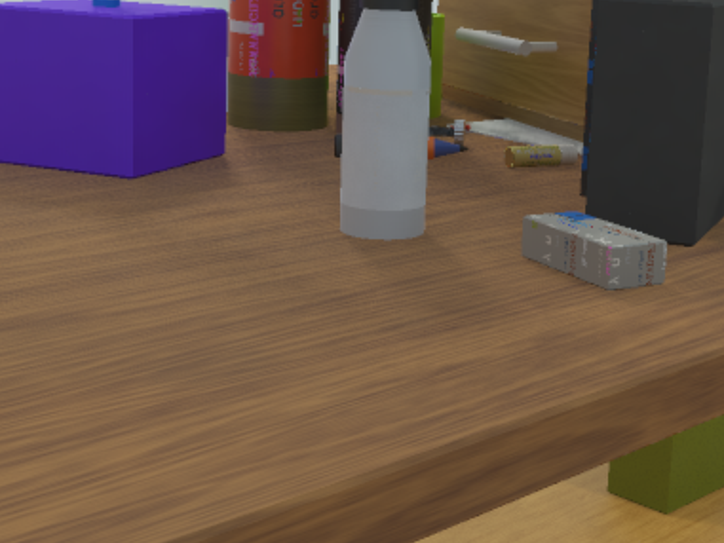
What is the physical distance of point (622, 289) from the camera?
0.615 meters

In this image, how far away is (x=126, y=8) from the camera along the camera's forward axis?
0.862 m

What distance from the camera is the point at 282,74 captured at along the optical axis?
1022mm

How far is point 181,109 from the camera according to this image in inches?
34.11

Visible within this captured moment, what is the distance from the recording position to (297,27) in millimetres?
1016

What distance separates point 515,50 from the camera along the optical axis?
1.014 meters

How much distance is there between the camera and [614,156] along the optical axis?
70.6 cm
